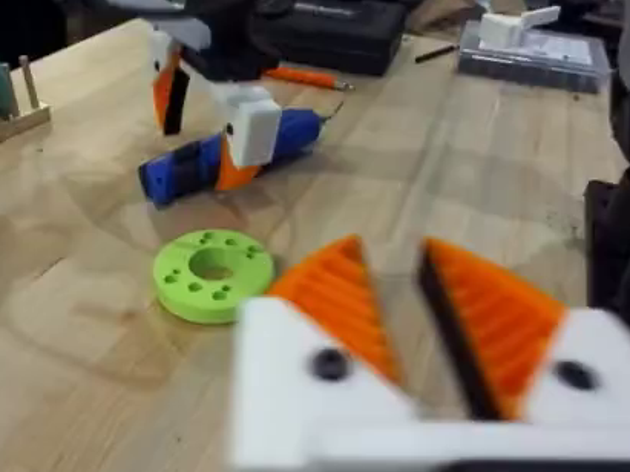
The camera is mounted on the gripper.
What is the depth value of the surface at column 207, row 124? 62.8 centimetres from the camera.
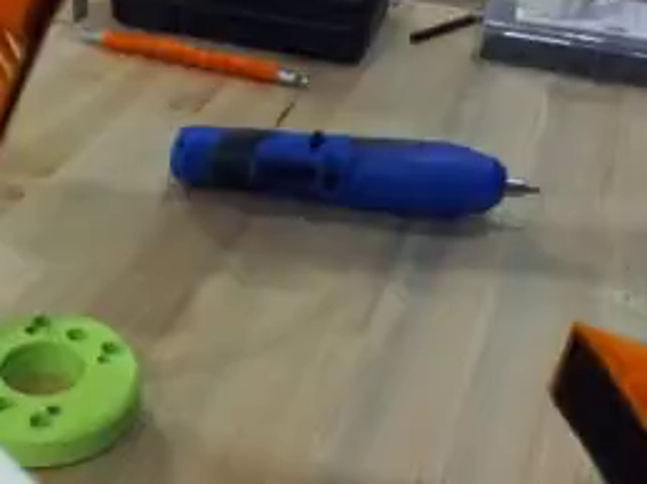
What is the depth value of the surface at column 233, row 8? 79.3 centimetres from the camera.
